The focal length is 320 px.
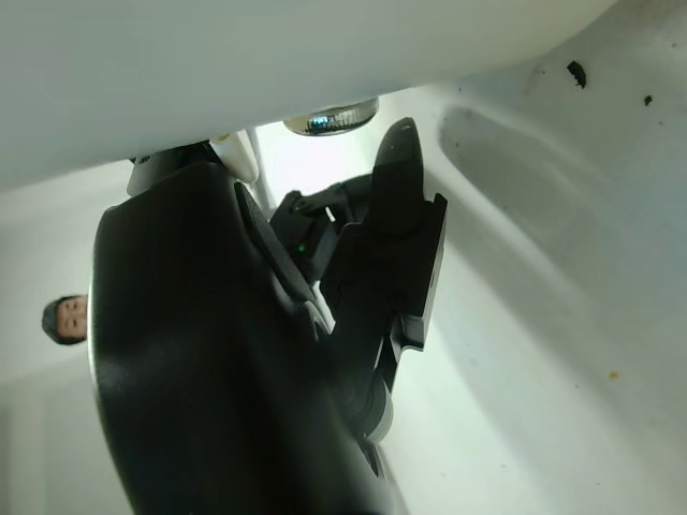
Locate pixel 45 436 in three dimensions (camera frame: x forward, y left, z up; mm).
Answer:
(2347, 2196, -1422)

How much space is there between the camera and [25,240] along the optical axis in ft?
8.046

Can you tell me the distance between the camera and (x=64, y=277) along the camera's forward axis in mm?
2310

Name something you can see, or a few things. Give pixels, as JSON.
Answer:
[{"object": "chrome knob", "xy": [331, 117]}]

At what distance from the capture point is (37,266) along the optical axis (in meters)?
2.352

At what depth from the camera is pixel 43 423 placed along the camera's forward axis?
233.3 centimetres

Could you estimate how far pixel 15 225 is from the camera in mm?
2524

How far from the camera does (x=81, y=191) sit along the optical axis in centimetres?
265.5

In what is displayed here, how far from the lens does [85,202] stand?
8.610ft

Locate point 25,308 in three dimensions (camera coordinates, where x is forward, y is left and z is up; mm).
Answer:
(2243, 2222, -428)

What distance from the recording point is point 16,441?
2379 millimetres
